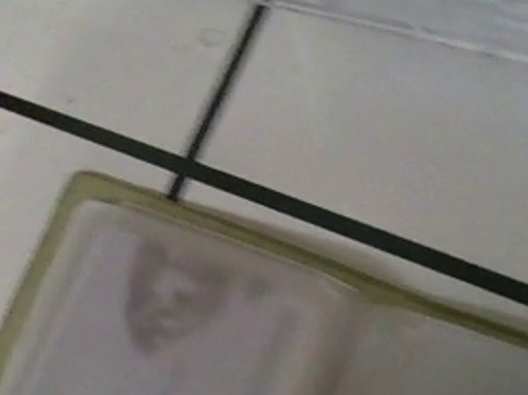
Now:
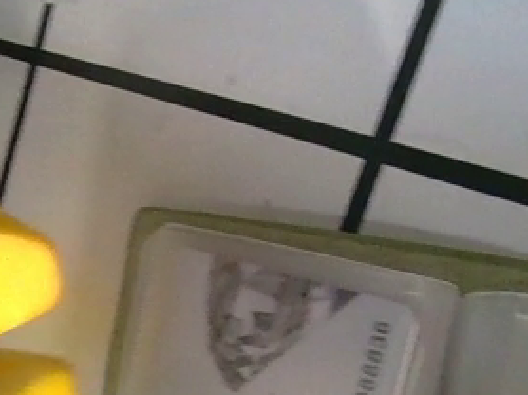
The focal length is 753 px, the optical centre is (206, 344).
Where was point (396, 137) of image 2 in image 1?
[201, 159]
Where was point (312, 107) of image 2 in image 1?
[136, 129]
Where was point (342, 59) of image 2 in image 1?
[163, 96]
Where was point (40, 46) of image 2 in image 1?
out of view
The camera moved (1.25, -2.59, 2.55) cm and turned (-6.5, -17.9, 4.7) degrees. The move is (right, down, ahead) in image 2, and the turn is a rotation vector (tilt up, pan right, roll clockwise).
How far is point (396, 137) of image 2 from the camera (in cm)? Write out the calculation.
Same point in image 1: (201, 159)
Lens distortion: small
Without the rotation = (201, 159) rotated by (6.5, 17.9, -4.7) degrees = (427, 45)
Parallax in y = 45 − 137 = -92 px
Pixels from centre = 45 − 344 = -299 px
Depth = (focal length × move down − pixels from centre × move ahead) ÷ parallax = (753 × (-2.59) − (-299) × 2.55) ÷ (-92) = (-1950.27 − (-762.45)) ÷ (-92) = -1187.82 ÷ (-92) = 12.9 cm
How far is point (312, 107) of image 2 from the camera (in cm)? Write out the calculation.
Same point in image 1: (136, 129)
Lens distortion: small
Without the rotation = (136, 129) rotated by (6.5, 17.9, -4.7) degrees = (354, 25)
Parallax in y = 25 − 107 = -82 px
Pixels from centre = 25 − 344 = -319 px
Depth = (focal length × move down − pixels from centre × move ahead) ÷ parallax = (753 × (-2.59) − (-319) × 2.55) ÷ (-82) = (-1950.27 − (-813.45)) ÷ (-82) = -1136.82 ÷ (-82) = 13.9 cm
